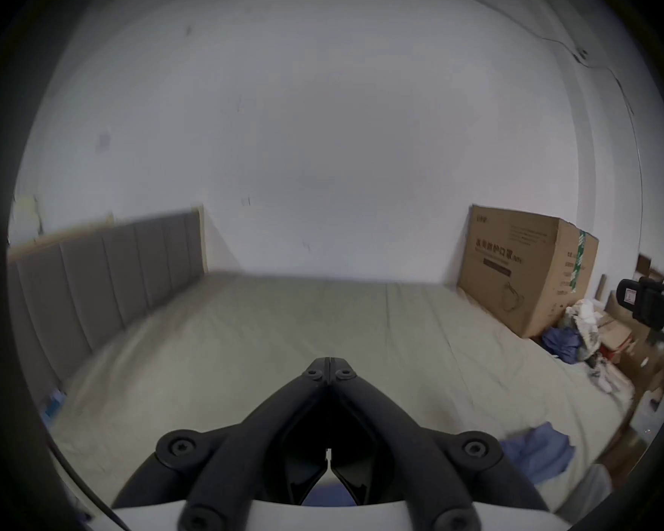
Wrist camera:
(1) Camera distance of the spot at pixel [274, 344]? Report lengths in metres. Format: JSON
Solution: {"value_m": 0.570}
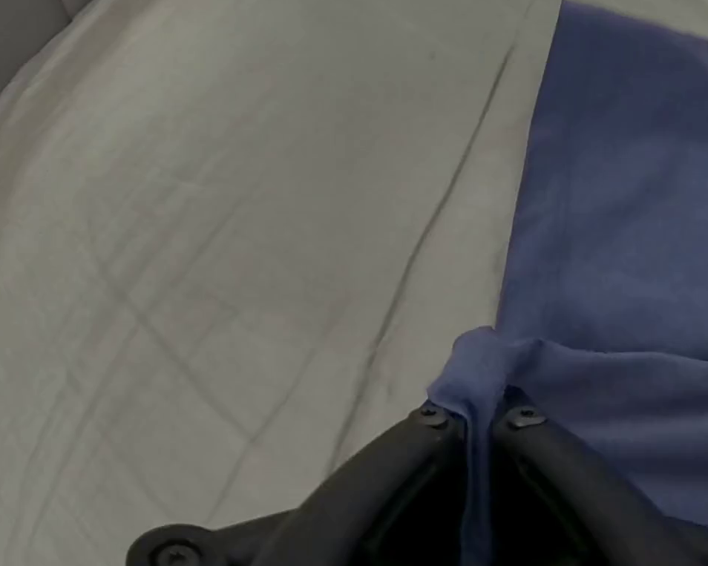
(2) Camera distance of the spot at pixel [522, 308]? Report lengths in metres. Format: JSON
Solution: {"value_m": 0.125}
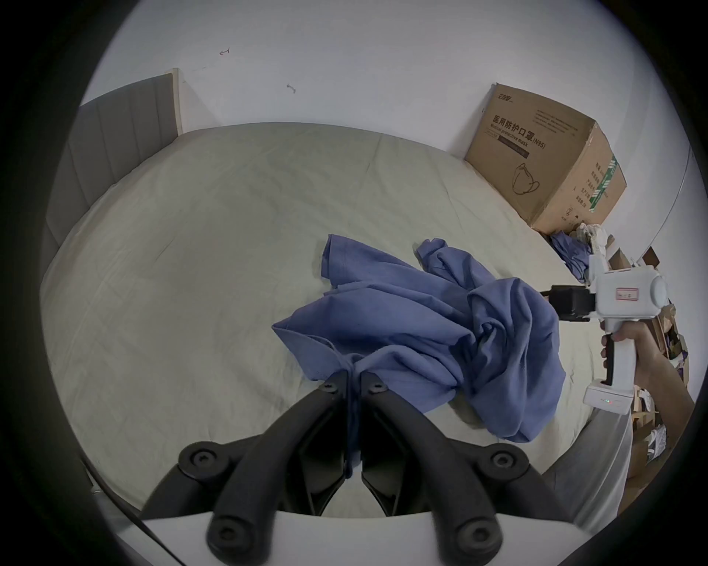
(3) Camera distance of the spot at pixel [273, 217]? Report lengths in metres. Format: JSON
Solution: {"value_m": 0.297}
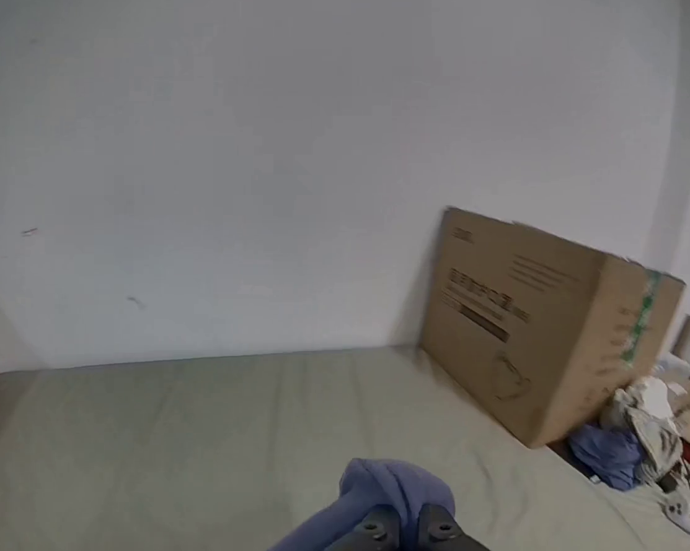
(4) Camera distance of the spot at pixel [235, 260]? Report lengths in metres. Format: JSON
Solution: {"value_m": 0.979}
